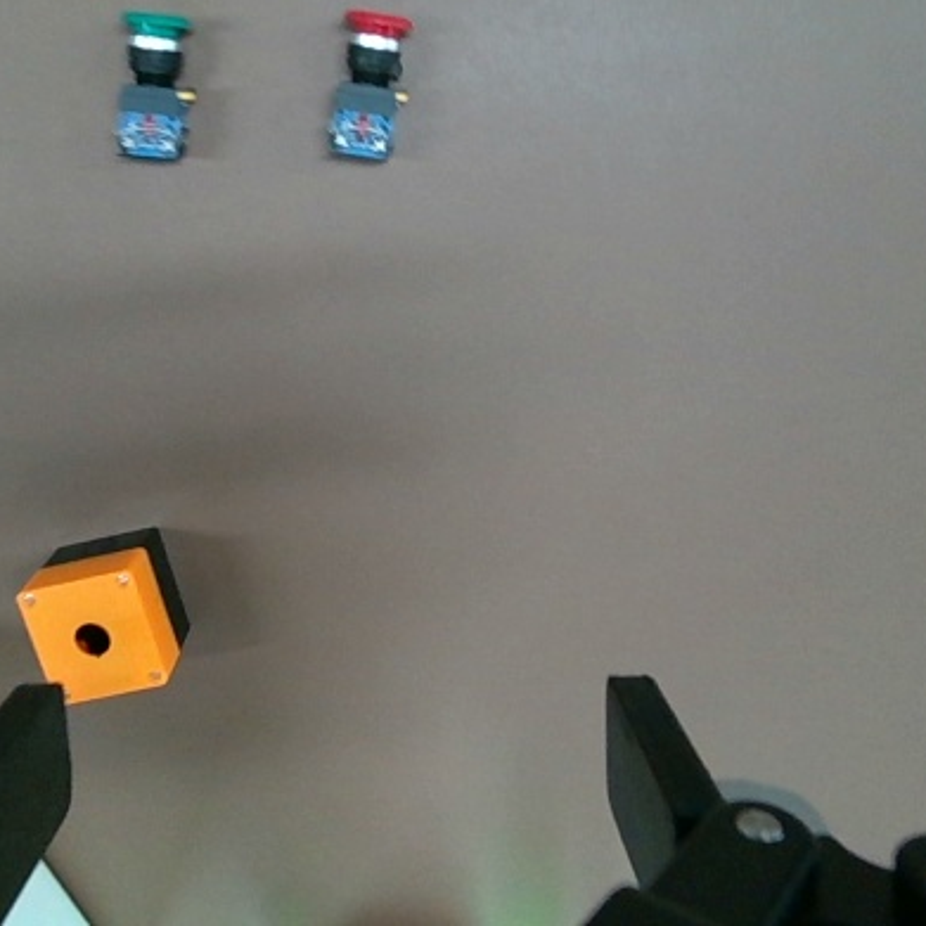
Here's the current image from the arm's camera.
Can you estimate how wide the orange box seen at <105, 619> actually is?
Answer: 0.089 m or so.
